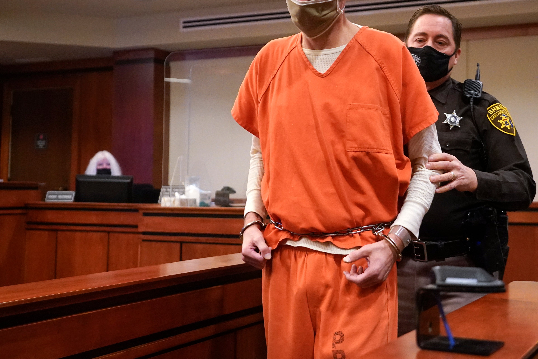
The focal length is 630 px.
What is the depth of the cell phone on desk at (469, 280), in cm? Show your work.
Endpoints: (435, 279), (503, 281)
Physical size ≈ 10.4 cm
Size in the image = sqrt((503 - 435)^2 + (281 - 279)^2) = 68 px
Distance = focal length * physical size / size in the image = 630 * 10.4 / 68 = 96.4 cm
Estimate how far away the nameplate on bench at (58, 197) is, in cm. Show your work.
Endpoints: (45, 196), (74, 196)
Physical size ≈ 24.1 cm
Size in the image = 74 - 45 = 29 px
Distance = focal length * physical size / size in the image = 630 * 24.1 / 29 = 523.6 cm
